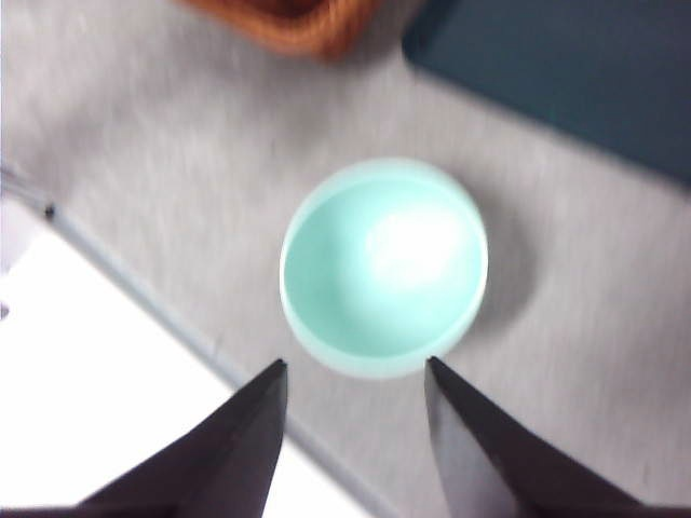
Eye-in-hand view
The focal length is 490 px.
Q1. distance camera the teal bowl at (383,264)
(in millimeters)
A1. 328mm.

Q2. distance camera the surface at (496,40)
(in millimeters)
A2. 339mm.

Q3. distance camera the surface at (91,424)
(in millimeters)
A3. 375mm.

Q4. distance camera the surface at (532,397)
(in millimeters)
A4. 277mm.

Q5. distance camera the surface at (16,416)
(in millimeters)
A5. 402mm.

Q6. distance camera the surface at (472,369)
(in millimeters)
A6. 292mm.

